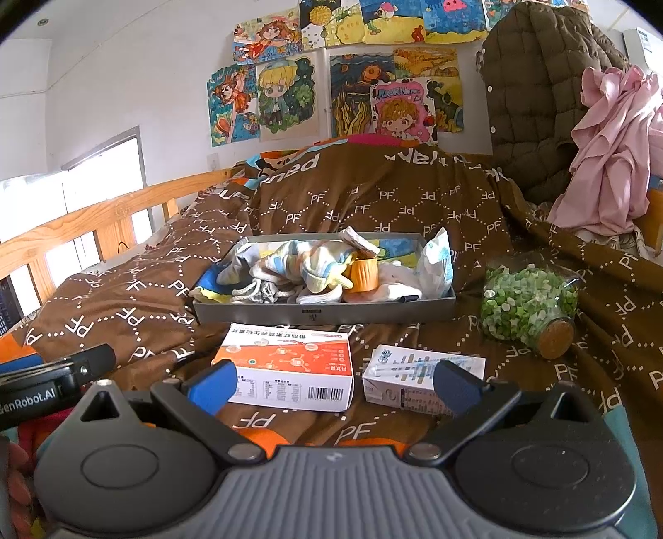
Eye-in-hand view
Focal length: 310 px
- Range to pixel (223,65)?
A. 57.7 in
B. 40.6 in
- B. 40.6 in
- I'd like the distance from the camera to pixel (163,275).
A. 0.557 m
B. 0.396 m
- B. 0.396 m
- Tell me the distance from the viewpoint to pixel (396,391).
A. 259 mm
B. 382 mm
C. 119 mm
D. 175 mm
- A. 259 mm
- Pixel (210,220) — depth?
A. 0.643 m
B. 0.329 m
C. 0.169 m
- A. 0.643 m
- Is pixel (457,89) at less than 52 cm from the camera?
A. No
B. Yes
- A. No
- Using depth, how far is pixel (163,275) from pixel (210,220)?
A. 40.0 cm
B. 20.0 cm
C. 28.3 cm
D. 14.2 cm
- C. 28.3 cm
